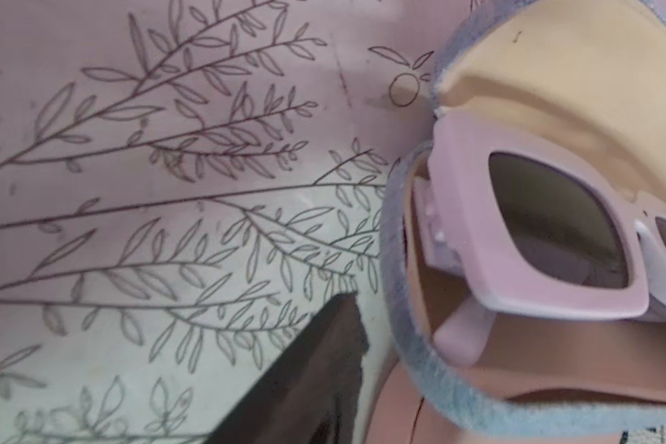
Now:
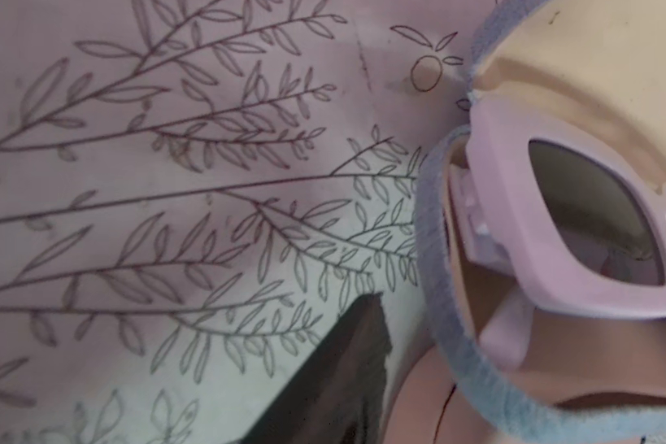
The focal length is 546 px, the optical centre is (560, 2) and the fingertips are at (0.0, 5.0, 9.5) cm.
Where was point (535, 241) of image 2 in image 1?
[486, 247]
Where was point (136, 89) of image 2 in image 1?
[134, 108]
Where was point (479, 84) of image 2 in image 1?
[445, 101]
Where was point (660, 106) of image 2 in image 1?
[635, 117]
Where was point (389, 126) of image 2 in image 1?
[368, 139]
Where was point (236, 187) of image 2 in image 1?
[225, 195]
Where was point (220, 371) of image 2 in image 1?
[212, 362]
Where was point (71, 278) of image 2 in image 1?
[78, 275]
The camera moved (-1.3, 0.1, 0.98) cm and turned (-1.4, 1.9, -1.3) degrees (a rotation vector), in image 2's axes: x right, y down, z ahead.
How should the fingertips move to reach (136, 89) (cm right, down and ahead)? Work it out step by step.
In image 1: (134, 108)
Lens distortion: small
Without the rotation = (134, 108) rotated by (1.4, -1.9, 1.3) degrees = (104, 87)
Shift in x = 104 - 136 = -32 px
Pixels from centre = 104 - 560 = -456 px
Depth = (focal length · move right - pixels from centre · move ahead) / shift = (546 · (-1.3) - (-456) · 0.98) / (-32) = (-709.8 - (-446.88)) / (-32) = -262.92 / (-32) = 8.2 cm
Right of the camera = (x - centre x) · depth / focal length = (136 - 560) · 8.2 / 546 = -6.4 cm
Down from the camera = (y - centre y) · depth / focal length = (89 - 2) · 8.2 / 546 = 1.3 cm
From the fingertips = (right, down, depth) - fingertips = (-6.4, 1.3, 8.2) - (0.0, 5.0, 9.5) = (-6.4, -3.7, -1.3) cm
Between the fingers? no
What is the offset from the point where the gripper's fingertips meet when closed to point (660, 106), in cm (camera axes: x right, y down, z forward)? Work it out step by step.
In image 1: (635, 117)
Lens distortion: small
Without the rotation = (635, 117) rotated by (1.4, -1.9, 1.3) degrees = (614, 104)
Shift in x = 614 - 660 = -46 px
Pixels from centre = 614 - 560 = 54 px
Depth = (focal length · move right - pixels from centre · move ahead) / shift = (546 · (-1.3) - 54 · 0.98) / (-46) = (-709.8 - 52.92) / (-46) = -762.72 / (-46) = 16.6 cm
Right of the camera ≈ 3.1 cm
Down from the camera ≈ 2.9 cm
From the fingertips = (right, down, depth) - fingertips = (3.1, 2.9, 16.6) - (0.0, 5.0, 9.5) = (3.1, -2.1, 7.1) cm
Between the fingers? no
